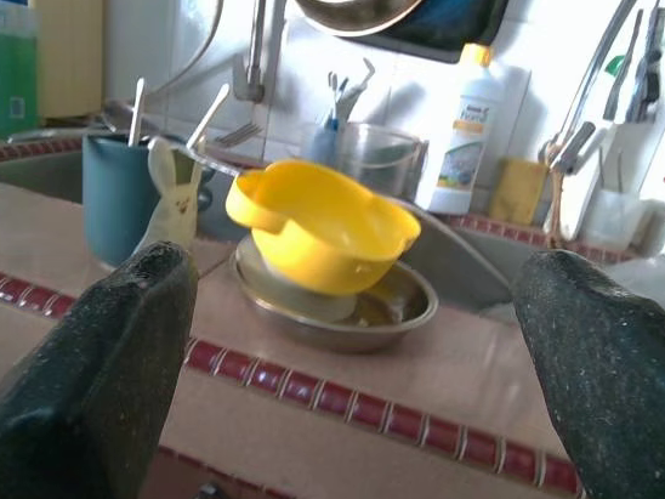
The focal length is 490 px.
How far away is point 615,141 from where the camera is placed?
0.66 meters

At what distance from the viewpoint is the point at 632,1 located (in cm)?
58.1

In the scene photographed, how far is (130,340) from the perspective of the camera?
65mm

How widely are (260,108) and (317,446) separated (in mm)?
658

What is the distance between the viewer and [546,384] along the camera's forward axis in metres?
0.09

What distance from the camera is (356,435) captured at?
262mm

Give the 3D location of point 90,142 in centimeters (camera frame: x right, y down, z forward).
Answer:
(-15.8, -7.0, 30.9)

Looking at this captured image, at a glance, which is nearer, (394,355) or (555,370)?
(555,370)

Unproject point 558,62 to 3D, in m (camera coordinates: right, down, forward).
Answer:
(0.323, -0.267, 0.697)

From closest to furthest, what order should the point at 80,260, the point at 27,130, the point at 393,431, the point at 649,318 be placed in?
the point at 649,318, the point at 393,431, the point at 80,260, the point at 27,130

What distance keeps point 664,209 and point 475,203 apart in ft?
0.83

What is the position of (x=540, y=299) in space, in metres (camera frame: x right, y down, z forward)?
(0.039, 0.009, 0.091)

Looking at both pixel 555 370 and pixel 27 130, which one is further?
pixel 27 130

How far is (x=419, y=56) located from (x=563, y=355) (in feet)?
2.39

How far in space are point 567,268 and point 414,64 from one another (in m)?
0.72

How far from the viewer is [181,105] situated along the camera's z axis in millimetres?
847

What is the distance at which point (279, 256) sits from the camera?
302 millimetres

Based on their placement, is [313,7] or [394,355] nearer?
[394,355]

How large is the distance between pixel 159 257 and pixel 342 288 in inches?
8.92

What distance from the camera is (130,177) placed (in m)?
0.31

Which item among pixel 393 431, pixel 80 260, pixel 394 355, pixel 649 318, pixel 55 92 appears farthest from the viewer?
pixel 55 92

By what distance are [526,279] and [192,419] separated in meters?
0.25

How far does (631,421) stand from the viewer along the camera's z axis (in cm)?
6.6
